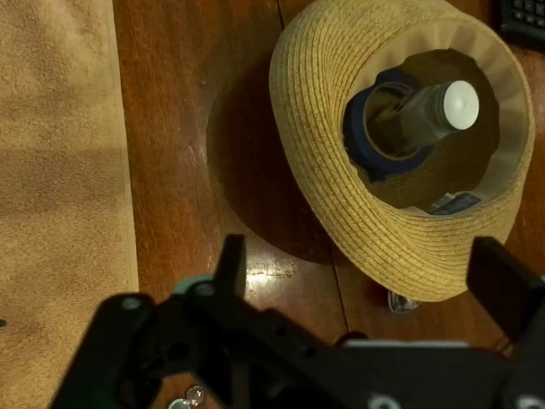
[INFO] depth margin point (254, 172) over point (357, 50): 7.1cm
[INFO] depth margin point (381, 63) over point (327, 218): 6.0cm
[INFO] depth margin point (416, 70) over point (141, 32): 6.0cm
[INFO] point (537, 133) range from camera: 54.2cm
